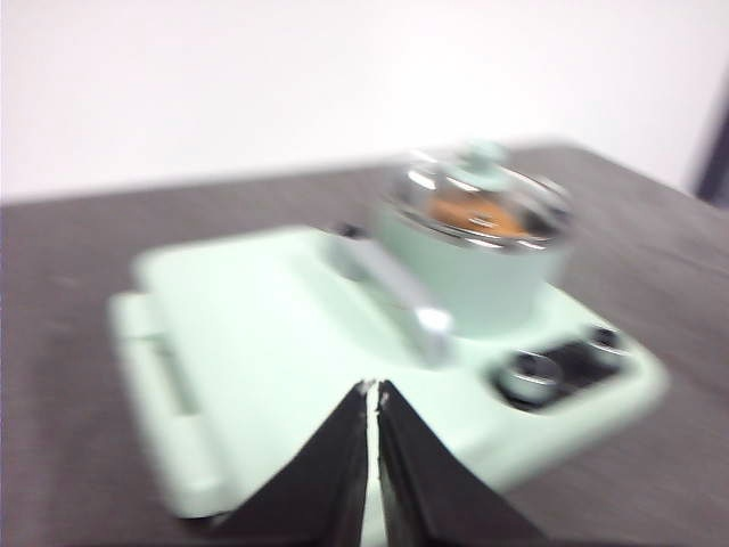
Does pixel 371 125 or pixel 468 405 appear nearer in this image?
pixel 468 405

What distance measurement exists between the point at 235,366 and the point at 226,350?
0.051ft

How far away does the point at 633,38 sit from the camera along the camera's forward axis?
1.046 m

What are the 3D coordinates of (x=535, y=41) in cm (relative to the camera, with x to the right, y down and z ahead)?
(28.7, -41.0, 91.7)

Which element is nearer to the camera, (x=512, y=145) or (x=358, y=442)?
(x=358, y=442)

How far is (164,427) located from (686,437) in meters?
0.400

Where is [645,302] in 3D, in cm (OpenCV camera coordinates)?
(31.1, 3.3, 59.4)

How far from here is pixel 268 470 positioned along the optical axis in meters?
0.254

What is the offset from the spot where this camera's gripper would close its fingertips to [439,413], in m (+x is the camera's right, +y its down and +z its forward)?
(0.037, 0.050, 0.174)

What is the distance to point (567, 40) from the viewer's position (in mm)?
955

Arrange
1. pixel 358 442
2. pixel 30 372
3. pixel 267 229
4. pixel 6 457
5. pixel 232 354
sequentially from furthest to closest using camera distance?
pixel 267 229
pixel 30 372
pixel 6 457
pixel 232 354
pixel 358 442

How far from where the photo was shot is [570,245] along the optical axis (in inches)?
27.23

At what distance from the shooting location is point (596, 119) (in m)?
1.123

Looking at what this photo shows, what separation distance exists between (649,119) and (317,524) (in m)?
1.391

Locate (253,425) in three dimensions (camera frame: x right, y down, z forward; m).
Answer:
(-0.063, 0.080, 0.274)

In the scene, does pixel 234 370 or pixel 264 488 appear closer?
pixel 264 488

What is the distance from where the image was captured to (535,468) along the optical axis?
381mm

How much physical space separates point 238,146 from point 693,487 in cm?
65.1

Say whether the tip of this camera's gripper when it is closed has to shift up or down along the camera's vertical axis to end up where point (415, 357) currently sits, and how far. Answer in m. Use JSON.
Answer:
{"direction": "down", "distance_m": 0.023}

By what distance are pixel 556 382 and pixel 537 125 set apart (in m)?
0.789

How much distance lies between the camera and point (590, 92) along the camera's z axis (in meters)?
1.066

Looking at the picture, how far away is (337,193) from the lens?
743 mm

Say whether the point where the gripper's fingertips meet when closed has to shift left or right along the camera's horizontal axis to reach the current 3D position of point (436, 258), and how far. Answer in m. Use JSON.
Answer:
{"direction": "right", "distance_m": 0.046}

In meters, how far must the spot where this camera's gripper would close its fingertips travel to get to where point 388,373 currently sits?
0.198

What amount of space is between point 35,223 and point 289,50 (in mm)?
381

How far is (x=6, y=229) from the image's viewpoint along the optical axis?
1.853ft

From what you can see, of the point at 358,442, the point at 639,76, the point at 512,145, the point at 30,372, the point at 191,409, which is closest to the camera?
the point at 358,442
